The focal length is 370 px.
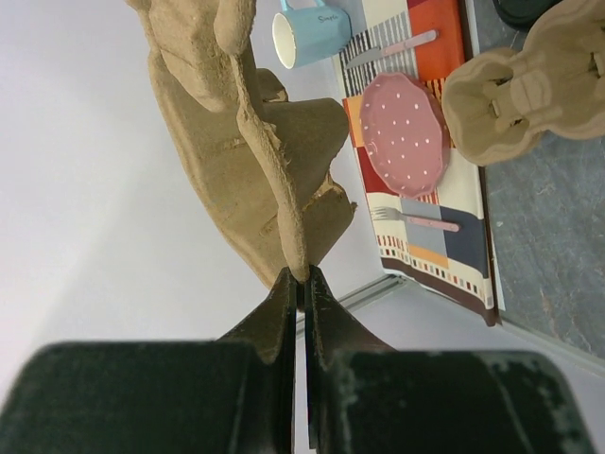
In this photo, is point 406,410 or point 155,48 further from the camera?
point 155,48

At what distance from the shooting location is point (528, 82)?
314 millimetres

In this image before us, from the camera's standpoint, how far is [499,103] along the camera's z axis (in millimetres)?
395

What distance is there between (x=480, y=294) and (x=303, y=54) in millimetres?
458

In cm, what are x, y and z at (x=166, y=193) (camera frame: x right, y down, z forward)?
(-25.3, -6.3, 66.3)

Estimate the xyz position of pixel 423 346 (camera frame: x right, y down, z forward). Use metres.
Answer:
(0.199, 0.205, 0.642)

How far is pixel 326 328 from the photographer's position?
3.43 inches

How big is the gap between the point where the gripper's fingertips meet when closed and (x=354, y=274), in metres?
0.704

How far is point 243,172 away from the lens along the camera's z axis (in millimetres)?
183

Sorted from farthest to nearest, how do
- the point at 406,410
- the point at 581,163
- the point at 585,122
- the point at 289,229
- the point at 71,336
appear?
the point at 71,336 → the point at 581,163 → the point at 585,122 → the point at 289,229 → the point at 406,410

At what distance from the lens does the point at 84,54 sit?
0.581m

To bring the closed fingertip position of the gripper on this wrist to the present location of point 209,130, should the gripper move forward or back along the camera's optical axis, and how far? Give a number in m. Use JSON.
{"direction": "forward", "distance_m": 0.019}

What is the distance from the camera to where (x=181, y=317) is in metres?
0.711

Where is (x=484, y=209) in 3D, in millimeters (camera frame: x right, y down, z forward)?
(235, -25, 493)

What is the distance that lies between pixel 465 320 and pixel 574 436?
27.62 inches

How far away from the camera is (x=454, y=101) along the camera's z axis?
0.407 metres

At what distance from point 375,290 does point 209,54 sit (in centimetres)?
77.5

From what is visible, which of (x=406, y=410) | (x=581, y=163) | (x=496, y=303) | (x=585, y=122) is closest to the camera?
(x=406, y=410)

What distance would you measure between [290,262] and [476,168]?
1.360ft

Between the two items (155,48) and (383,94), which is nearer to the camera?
(155,48)

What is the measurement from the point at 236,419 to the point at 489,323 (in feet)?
1.963

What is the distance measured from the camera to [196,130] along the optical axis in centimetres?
16.6

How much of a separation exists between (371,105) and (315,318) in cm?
57.4

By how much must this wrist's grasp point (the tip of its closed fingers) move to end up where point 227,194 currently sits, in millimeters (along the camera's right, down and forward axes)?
(-39, -36, 37)

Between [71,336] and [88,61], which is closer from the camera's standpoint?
[88,61]

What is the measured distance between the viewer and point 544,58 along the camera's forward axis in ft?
0.996

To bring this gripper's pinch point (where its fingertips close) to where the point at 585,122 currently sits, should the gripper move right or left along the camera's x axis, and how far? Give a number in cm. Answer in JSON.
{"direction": "right", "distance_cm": 22.2}
